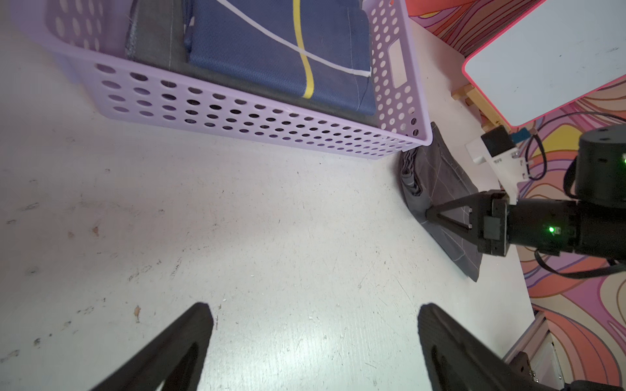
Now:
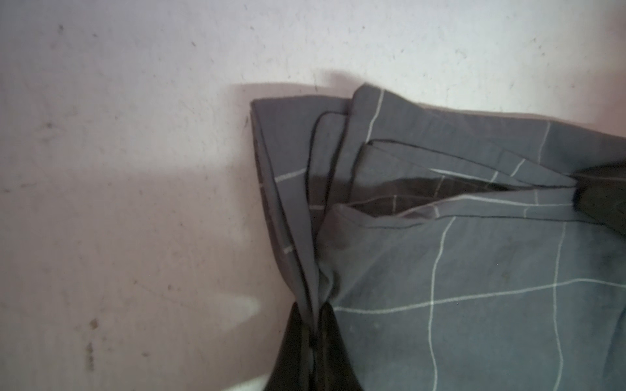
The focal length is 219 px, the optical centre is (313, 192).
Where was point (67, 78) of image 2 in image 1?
[222, 207]
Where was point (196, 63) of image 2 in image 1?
[263, 200]
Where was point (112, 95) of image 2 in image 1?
[235, 212]
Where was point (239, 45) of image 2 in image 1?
[278, 193]
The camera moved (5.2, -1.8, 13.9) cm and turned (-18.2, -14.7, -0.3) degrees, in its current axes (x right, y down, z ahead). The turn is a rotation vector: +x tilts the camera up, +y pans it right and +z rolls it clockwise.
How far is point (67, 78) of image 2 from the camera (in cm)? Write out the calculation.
Same point in image 1: (222, 207)
Lens distortion: small, but non-square pixels can throw off triangulation
Estimated depth: about 7.3 cm
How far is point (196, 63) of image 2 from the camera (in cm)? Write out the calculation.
Same point in image 1: (263, 200)
Lens distortion: small, but non-square pixels can throw off triangulation
Estimated depth: about 8.4 cm
